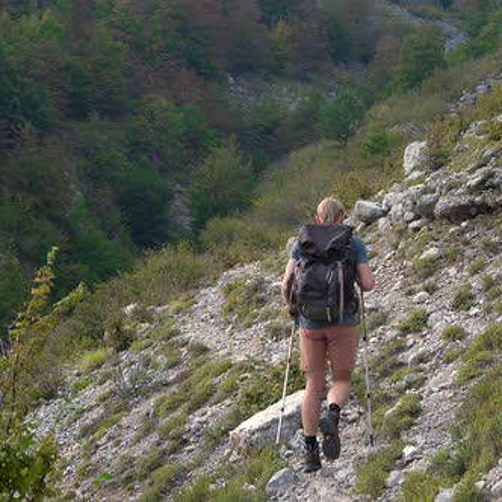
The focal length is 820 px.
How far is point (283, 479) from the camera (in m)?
6.848
